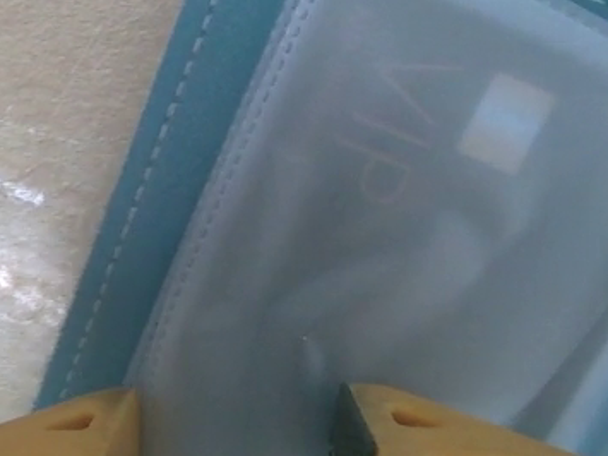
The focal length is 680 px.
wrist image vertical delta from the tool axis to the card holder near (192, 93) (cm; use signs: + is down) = -4.2
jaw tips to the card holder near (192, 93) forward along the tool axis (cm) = 1.6
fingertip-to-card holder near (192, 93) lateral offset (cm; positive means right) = -0.7
